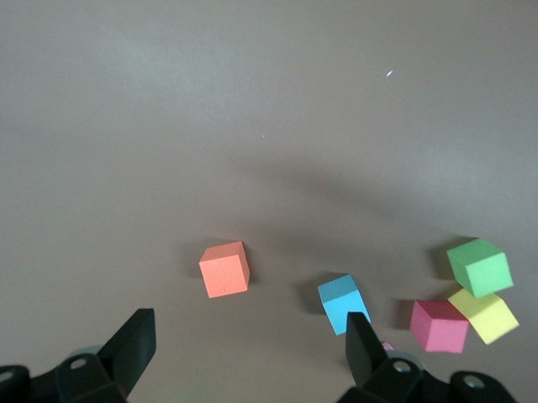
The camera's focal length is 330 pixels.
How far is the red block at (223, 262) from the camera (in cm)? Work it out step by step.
Actual size ≈ 7.5 cm
Opposite edges: (220, 246), (229, 294)
Size in the image = sqrt((229 - 220)^2 + (294 - 246)^2) = 49 px
Depth = focal length * actual size / size in the image = 330 * 7.5 / 49 = 50.5 cm
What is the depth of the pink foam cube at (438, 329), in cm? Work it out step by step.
Actual size ≈ 8.1 cm
Opposite edges: (438, 351), (440, 301)
Size in the image = sqrt((440 - 438)^2 + (351 - 301)^2) = 50 px
Depth = focal length * actual size / size in the image = 330 * 8.1 / 50 = 53.5 cm
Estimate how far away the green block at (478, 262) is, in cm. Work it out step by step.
Actual size ≈ 8.5 cm
Opposite edges: (471, 241), (490, 293)
Size in the image = sqrt((490 - 471)^2 + (293 - 241)^2) = 55 px
Depth = focal length * actual size / size in the image = 330 * 8.5 / 55 = 51.0 cm
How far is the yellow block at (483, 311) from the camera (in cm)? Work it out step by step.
Actual size ≈ 5.8 cm
Opposite edges: (471, 322), (499, 298)
Size in the image = sqrt((499 - 471)^2 + (322 - 298)^2) = 37 px
Depth = focal length * actual size / size in the image = 330 * 5.8 / 37 = 51.7 cm
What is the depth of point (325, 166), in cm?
50.9
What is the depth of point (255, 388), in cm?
60.2
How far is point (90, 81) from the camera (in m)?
0.470
